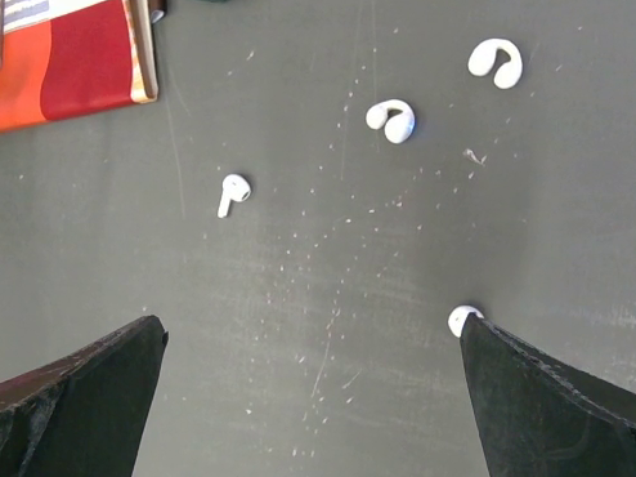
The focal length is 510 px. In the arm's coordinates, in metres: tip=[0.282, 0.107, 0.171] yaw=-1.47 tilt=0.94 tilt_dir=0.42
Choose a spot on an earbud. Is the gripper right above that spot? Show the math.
Earbud: pixel (483, 57)
Spot straight below the gripper: (423, 294)
Offset right in the image ≈ 0.035 m
Offset up in the image ≈ 0.127 m
Image right, in the arm's axes = (cos(yaw), sin(yaw)) = (cos(-1.47), sin(-1.47)) = (0.101, -0.995)
Image up, in the arm's axes = (-sin(yaw), cos(yaw)) = (0.995, 0.101)
Move = offset right × image right + offset up × image up = 0.035 × (0.101, -0.995) + 0.127 × (0.995, 0.101) = (0.130, -0.022) m
Target = tip + move = (0.282, 0.107) + (0.130, -0.022) = (0.412, 0.085) m
Distance to move = √(0.130² + (-0.022)²) = 0.132 m
Lined up (within 0.02 m)? 0.132 ≥ 0.02, so no
